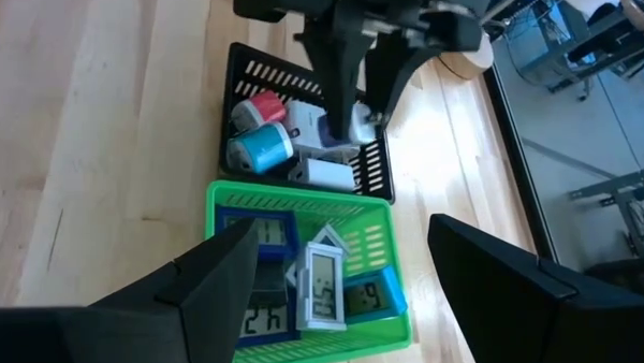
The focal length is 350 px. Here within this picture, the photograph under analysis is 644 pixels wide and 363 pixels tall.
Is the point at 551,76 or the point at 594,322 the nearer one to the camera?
the point at 594,322

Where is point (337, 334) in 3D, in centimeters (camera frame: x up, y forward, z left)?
(-11.6, 26.7, -1.2)

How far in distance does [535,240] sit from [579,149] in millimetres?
3400

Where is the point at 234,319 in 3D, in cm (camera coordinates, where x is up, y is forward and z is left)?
(-3.3, 8.5, 2.1)

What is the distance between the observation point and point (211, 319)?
0.071 meters

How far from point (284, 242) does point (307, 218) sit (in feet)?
0.129

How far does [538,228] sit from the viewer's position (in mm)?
520

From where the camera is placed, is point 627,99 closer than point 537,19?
No

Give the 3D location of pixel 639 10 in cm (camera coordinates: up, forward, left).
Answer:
(126.8, 257.9, -235.1)

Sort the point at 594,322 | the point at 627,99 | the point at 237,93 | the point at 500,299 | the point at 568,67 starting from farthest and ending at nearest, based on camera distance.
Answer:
the point at 627,99
the point at 568,67
the point at 237,93
the point at 500,299
the point at 594,322

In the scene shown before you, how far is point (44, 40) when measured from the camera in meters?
0.243

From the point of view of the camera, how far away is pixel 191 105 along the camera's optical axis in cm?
28.9

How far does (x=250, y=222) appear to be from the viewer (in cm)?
10.0

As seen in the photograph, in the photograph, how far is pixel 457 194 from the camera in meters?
0.455

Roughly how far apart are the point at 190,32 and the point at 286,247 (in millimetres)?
214

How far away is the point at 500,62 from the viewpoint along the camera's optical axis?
2951 mm

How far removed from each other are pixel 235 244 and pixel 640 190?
3.432m

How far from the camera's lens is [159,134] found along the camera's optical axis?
0.266 metres

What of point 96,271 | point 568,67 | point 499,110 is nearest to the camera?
point 96,271

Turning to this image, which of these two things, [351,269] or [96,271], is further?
[351,269]

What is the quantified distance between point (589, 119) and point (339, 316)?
176.55 inches

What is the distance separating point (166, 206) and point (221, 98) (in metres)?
0.110

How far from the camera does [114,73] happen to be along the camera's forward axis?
26.3 centimetres
